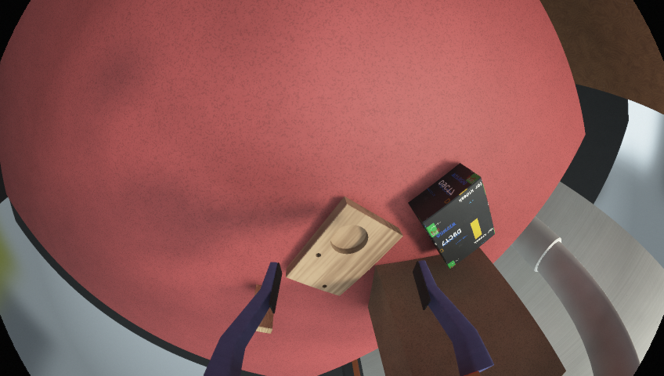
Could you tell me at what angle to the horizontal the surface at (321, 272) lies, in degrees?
0
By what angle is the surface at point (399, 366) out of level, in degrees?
90
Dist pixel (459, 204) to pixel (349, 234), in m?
0.10
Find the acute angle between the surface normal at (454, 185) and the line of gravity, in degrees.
90
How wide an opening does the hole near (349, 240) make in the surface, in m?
0.03
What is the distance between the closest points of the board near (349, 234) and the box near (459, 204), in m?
0.02
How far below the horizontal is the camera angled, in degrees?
63
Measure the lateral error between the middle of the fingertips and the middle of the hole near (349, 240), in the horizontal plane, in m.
0.03
